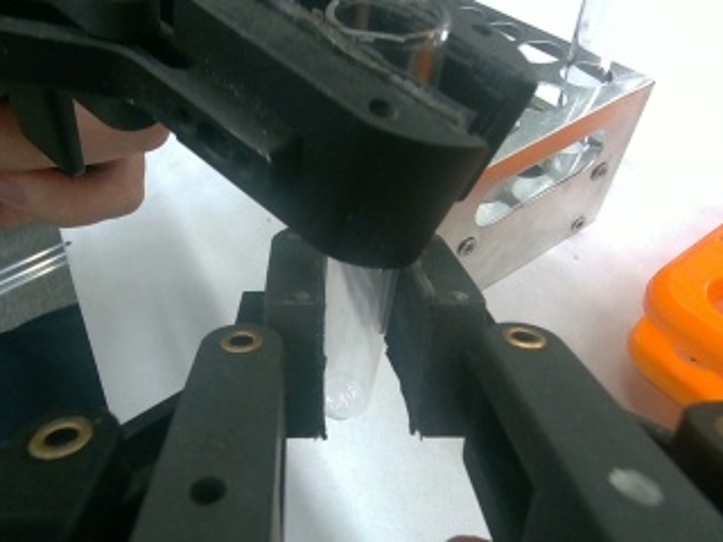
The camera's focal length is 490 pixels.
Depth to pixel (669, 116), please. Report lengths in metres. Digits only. 0.291
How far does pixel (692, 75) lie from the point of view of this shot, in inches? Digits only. 12.3
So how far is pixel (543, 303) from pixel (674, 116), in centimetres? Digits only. 15.8
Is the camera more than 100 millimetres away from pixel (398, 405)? Yes
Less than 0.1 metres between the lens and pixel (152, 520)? Yes
